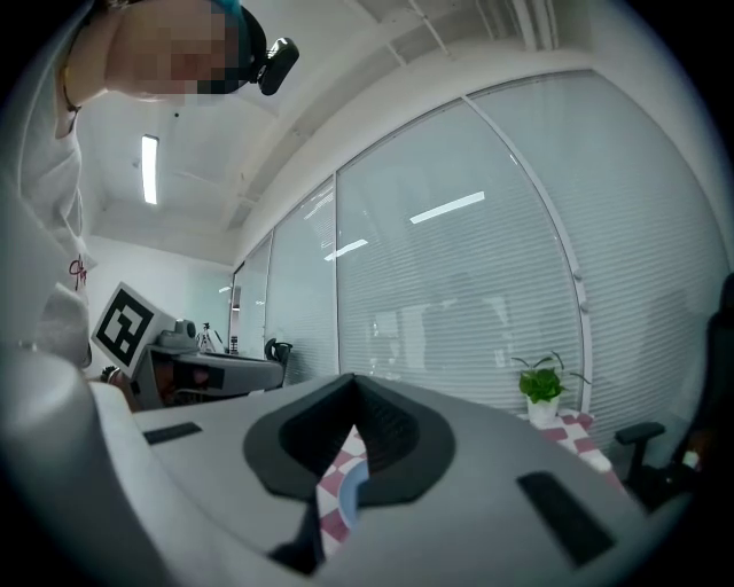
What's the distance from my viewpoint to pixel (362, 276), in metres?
0.93 m

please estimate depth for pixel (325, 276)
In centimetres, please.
113 cm

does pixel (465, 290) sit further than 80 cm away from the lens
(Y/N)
N

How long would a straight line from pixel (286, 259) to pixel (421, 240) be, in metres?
1.25 m

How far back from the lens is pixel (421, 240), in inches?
29 in

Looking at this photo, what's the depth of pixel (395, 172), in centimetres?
88 cm

